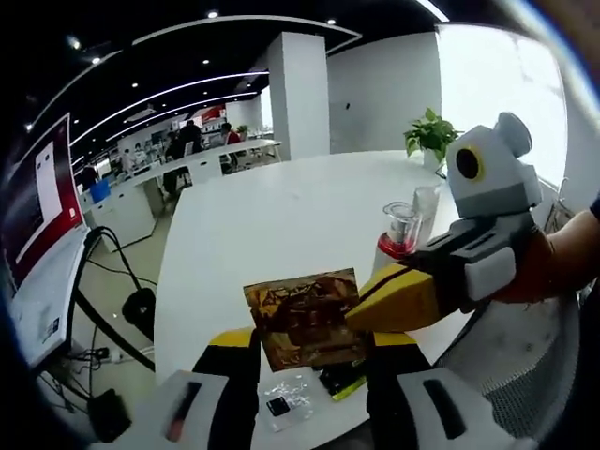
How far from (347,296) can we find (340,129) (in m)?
3.624

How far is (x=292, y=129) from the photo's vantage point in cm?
250.2

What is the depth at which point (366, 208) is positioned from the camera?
0.560 metres

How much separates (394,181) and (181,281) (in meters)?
0.830

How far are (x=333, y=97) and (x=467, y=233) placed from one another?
12.416ft

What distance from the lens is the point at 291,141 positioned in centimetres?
259.2

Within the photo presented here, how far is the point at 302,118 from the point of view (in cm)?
247.4

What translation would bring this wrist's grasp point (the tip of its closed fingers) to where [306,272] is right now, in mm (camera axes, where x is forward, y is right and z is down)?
(234, -4, 15)

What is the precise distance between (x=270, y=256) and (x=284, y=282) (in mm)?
304

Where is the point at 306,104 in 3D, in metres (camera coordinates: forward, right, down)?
(2.378, -0.049, -1.888)

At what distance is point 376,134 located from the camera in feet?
8.536

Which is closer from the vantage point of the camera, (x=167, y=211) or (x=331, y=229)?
(x=331, y=229)

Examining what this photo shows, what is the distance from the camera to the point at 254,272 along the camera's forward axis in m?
0.365

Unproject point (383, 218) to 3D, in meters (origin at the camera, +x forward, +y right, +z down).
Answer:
(0.506, 0.200, -0.048)

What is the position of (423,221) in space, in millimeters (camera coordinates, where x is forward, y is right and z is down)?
(202, 132, -17)

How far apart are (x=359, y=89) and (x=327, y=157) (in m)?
2.325

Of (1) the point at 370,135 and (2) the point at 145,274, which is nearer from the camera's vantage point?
(2) the point at 145,274

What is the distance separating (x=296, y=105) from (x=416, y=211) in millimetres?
2811

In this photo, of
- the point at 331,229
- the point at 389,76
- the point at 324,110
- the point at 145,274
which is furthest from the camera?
the point at 324,110

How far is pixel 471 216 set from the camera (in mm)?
118

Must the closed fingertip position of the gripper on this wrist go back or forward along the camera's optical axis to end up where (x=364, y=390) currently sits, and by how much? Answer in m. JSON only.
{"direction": "forward", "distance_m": 0.054}

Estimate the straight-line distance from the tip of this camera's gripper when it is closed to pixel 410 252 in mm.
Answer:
140

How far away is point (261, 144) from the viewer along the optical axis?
2.331m

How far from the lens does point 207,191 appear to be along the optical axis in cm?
81.4

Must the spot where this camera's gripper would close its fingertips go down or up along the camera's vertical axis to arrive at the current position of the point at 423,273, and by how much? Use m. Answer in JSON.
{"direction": "up", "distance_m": 0.032}

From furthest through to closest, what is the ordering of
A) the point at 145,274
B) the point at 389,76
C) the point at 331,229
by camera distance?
the point at 389,76 → the point at 145,274 → the point at 331,229

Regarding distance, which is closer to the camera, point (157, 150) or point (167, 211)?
point (167, 211)
